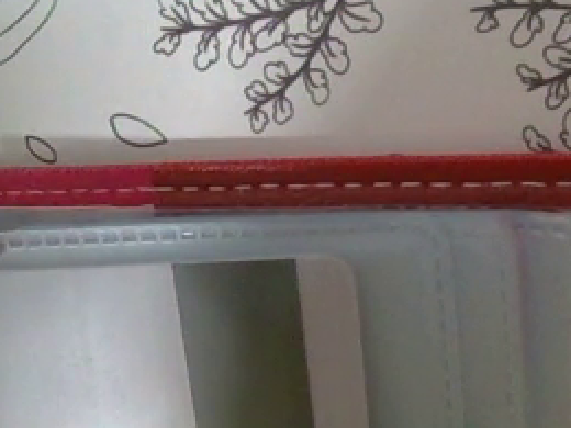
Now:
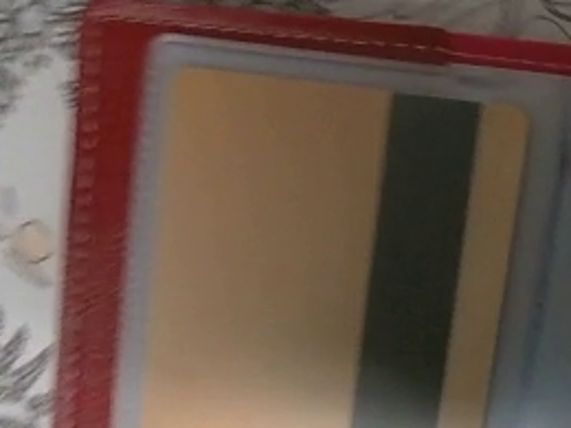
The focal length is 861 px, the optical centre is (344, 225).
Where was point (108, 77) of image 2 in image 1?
out of view
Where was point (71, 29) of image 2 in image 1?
out of view
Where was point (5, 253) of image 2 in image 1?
out of view
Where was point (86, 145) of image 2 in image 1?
out of view
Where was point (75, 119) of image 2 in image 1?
out of view
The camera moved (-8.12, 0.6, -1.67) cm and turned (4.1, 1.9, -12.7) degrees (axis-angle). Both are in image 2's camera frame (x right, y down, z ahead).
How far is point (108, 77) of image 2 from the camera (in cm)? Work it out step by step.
Match in image 1: out of view, so can't triangulate
Depth by eye ~ 13.4 cm
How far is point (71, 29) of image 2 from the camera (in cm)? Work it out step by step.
Match in image 1: out of view, so can't triangulate
Depth by eye ~ 14.3 cm
